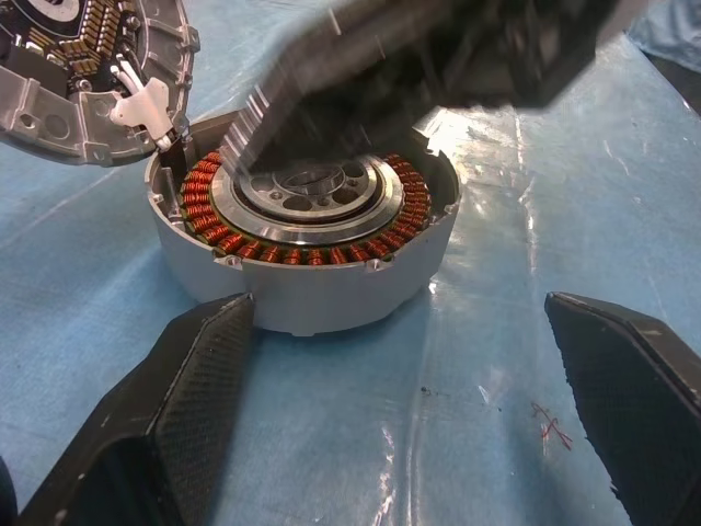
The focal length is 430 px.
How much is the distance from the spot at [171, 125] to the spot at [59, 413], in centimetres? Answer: approx. 8.3 centimeters
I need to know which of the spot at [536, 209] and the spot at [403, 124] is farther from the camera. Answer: the spot at [536, 209]
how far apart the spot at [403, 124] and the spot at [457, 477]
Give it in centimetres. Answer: approx. 8.8 centimeters
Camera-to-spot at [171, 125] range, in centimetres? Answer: approx. 12.5 centimeters
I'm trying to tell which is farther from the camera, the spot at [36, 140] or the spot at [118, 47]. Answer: the spot at [118, 47]
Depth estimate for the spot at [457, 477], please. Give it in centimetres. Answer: approx. 10.7 centimeters
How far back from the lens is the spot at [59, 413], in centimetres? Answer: approx. 10.2 centimeters
